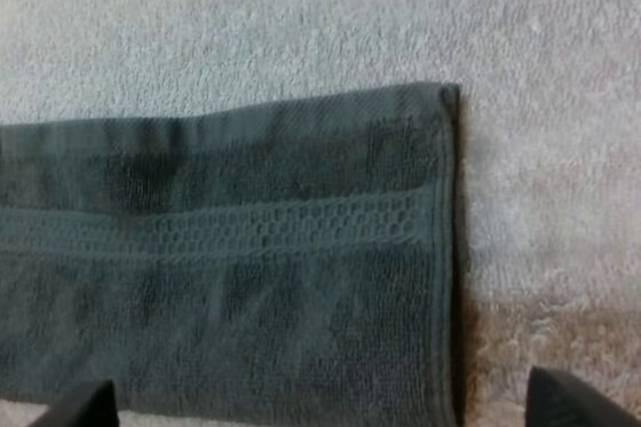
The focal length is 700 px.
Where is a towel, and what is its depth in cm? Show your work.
Location: (219, 260)
Endpoints: (189, 116), (190, 415)
Size in pixels = sqrt((190 - 189)^2 + (415 - 116)^2) = 299 px
Actual size ≈ 14.9 cm
Depth = focal length * actual size / size in pixels = 700 * 14.9 / 299 = 34.9 cm
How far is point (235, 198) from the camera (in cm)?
33.8
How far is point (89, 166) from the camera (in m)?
0.395
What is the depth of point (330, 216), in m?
0.309
